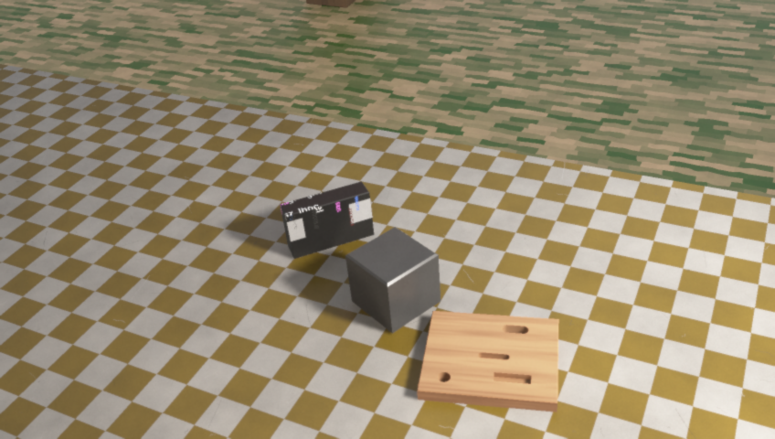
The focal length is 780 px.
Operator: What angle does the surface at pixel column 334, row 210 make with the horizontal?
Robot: 90°
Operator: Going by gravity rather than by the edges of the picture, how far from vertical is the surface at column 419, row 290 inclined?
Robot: 0°
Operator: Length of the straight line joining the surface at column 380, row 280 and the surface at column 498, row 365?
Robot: 9.6 cm
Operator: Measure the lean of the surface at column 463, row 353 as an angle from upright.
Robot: 90°
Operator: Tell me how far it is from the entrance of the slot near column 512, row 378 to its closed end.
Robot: 0.4 cm
